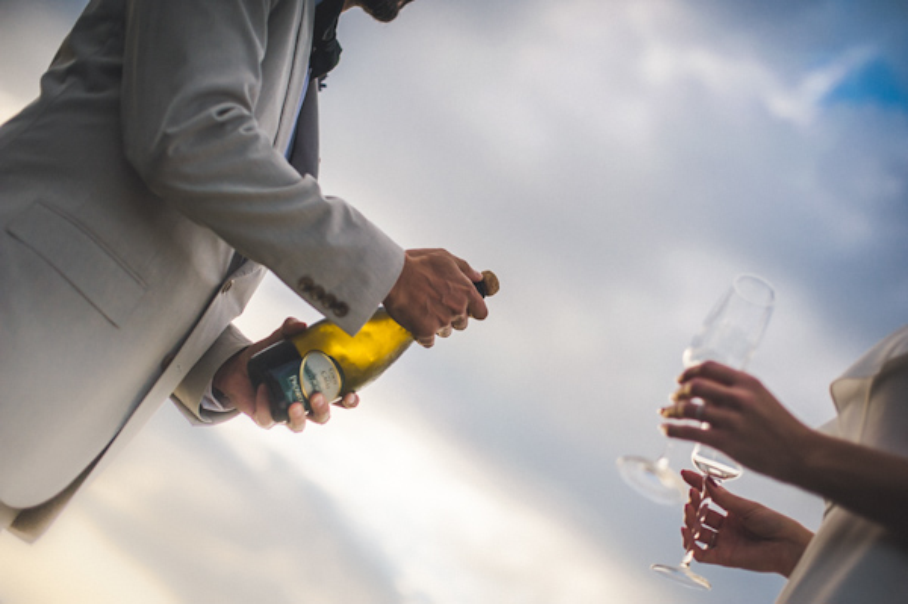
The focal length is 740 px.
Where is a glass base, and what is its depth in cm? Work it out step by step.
Pixel: (653, 480)
Edges: (616, 460), (686, 498)
Size in the image = √((686 − 616)² + (498 − 460)²) = 80 px
True size ≈ 6.5 cm
Depth = focal length × true size ÷ size in the image = 740 × 6.5 ÷ 80 = 60.1 cm
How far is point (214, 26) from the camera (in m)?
0.616
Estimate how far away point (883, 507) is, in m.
0.463
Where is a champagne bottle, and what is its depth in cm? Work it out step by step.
Pixel: (333, 359)
Edges: (254, 386), (497, 289)
Size in the image = √((497 − 254)² + (386 − 289)²) = 262 px
True size ≈ 33.4 cm
Depth = focal length × true size ÷ size in the image = 740 × 33.4 ÷ 262 = 94.3 cm
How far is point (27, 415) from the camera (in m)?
0.616
